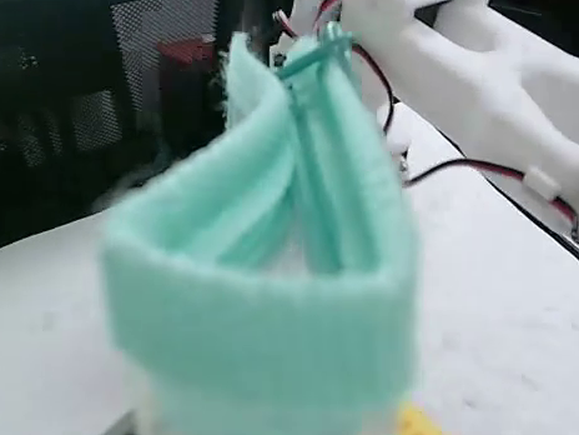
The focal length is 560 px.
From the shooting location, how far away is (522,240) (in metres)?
0.403

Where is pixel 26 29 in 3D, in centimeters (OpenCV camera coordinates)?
(-22.8, -16.3, 50.1)

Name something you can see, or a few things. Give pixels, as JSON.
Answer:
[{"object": "fabric pouch", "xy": [266, 345]}]

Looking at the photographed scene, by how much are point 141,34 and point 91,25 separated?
0.156 feet

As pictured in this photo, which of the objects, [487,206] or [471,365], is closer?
[471,365]

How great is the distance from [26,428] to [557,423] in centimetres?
28.0

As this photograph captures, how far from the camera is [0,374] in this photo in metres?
0.344

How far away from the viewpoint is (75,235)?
18.14 inches

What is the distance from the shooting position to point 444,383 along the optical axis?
1.018ft

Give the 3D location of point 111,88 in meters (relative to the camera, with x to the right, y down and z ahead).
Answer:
(-0.176, -0.128, 0.569)

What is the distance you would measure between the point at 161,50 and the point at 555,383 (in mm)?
466

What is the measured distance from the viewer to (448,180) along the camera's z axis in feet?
1.576

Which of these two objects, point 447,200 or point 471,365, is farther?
point 447,200

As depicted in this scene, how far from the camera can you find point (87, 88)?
21.98 inches

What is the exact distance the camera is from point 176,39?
1.902 ft

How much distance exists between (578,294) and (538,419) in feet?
0.341

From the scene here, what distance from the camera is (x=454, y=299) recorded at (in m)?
0.362
